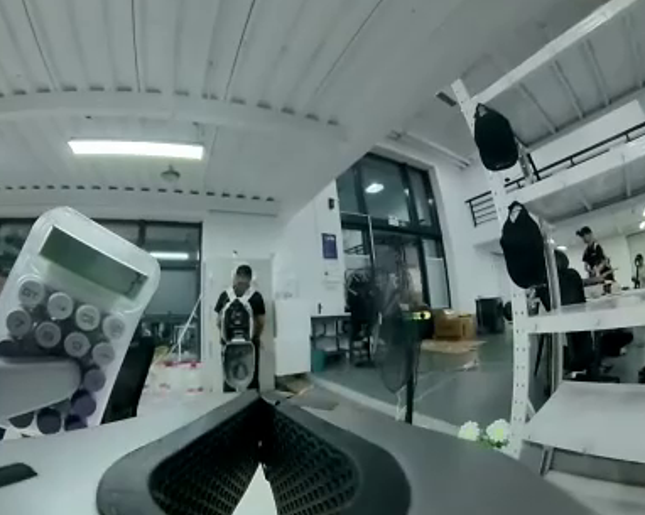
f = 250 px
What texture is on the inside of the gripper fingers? A dark mesh-like grid
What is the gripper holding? The gripper doesn't appear to be holding anything.
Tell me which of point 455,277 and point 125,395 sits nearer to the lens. point 125,395
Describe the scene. This is a large indoor workspace with a white ribbed ceiling, tall dark-framed windows and white shelving on the right. A person stands in the background, with more people off to the right. A calculator-like device with round buttons is close to the camera on the left.
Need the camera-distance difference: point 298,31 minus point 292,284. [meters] -2.42 meters
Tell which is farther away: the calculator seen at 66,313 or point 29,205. point 29,205
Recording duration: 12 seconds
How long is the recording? The recording is 12 seconds long.
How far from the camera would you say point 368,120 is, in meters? 2.25 meters
